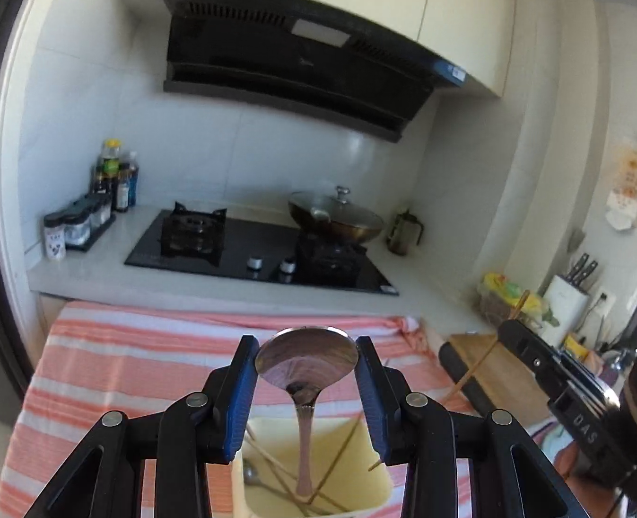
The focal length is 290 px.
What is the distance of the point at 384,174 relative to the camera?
3.871 ft

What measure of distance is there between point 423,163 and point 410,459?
1292 mm

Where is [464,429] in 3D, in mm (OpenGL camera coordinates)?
(42, -47, -65)

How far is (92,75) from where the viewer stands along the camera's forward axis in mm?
517

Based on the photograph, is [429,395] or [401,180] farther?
[401,180]

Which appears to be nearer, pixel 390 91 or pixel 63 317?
pixel 63 317

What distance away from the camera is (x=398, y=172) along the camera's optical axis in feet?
3.912

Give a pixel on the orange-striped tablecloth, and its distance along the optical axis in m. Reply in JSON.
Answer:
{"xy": [117, 359], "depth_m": 0.403}

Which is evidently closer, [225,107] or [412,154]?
[225,107]

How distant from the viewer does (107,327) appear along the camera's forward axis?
0.450 metres

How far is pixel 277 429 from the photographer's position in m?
0.289

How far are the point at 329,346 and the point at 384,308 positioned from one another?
2.167 ft

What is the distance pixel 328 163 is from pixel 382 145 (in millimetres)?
245

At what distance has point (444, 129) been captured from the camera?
1.052m

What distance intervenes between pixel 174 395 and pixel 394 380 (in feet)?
1.428

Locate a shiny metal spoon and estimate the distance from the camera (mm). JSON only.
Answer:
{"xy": [307, 366], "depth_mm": 108}

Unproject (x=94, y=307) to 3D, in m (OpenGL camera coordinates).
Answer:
(-0.462, -0.096, -0.467)

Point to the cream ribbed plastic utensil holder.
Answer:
[311,515]

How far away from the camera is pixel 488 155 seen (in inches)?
32.79

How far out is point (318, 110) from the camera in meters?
0.914
